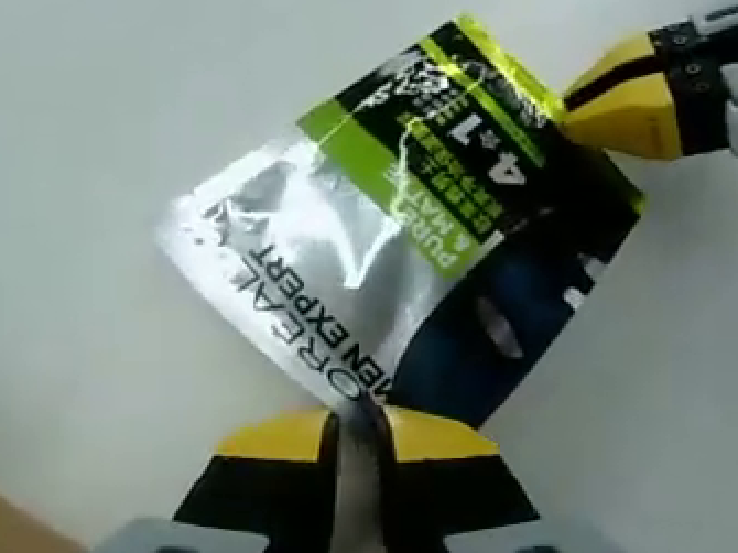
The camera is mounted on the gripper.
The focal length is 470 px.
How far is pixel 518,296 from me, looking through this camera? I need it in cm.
Estimated at 15.9 centimeters.

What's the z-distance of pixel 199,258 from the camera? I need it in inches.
Pixel 199,258 sits about 5.6 inches away.

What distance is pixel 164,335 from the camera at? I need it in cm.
The camera is 13.5 centimeters from pixel 164,335.

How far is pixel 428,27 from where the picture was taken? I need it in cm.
Roughly 17.8 centimeters.

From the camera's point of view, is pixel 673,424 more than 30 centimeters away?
no

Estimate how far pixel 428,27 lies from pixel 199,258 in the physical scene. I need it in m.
About 0.133 meters.

